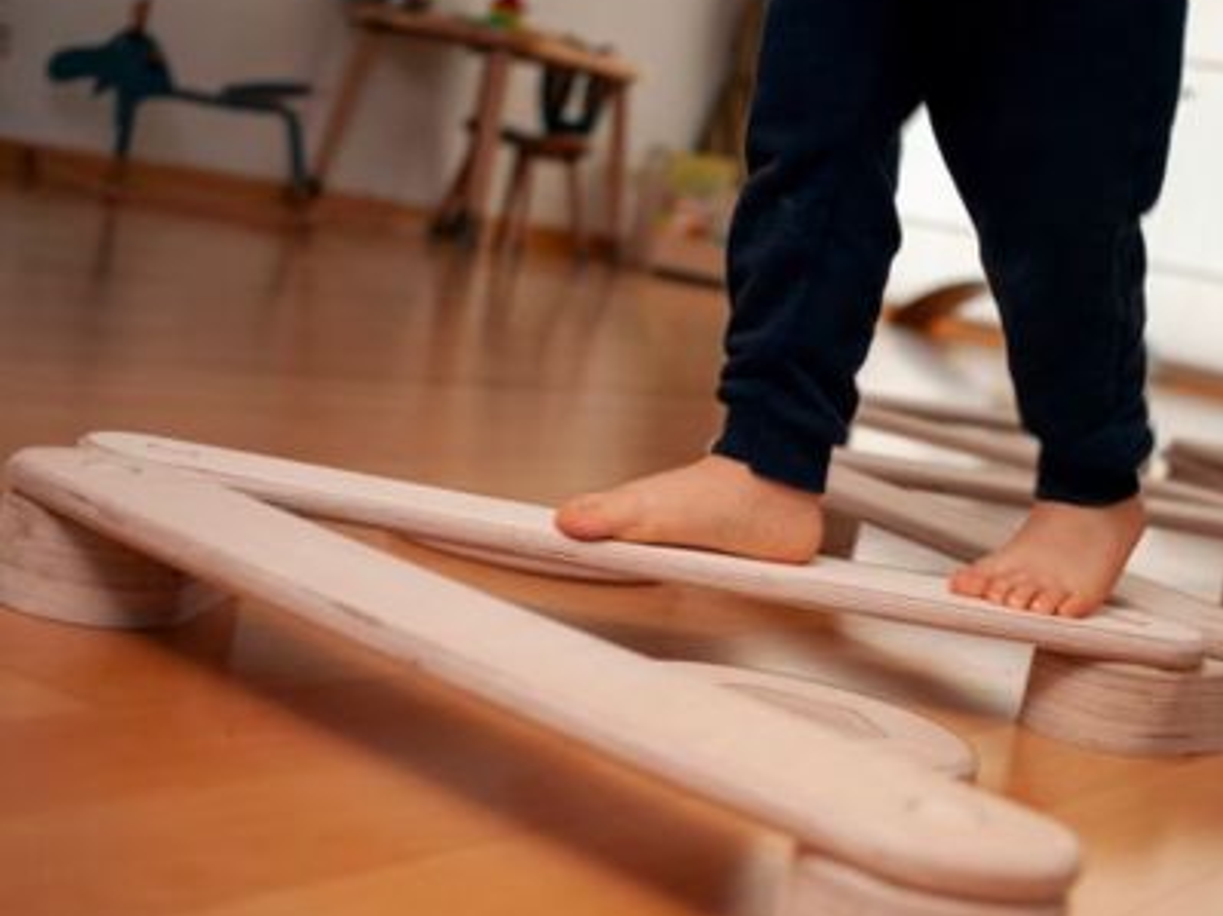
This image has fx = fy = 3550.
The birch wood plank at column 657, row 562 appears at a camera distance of 2.16 metres.
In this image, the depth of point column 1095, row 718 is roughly 2.24 metres.
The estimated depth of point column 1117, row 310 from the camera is 2.31 metres.
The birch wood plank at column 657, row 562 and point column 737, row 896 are 0.39 metres apart.
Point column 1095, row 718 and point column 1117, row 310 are 0.27 metres apart.
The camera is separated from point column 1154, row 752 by 2.25 metres.
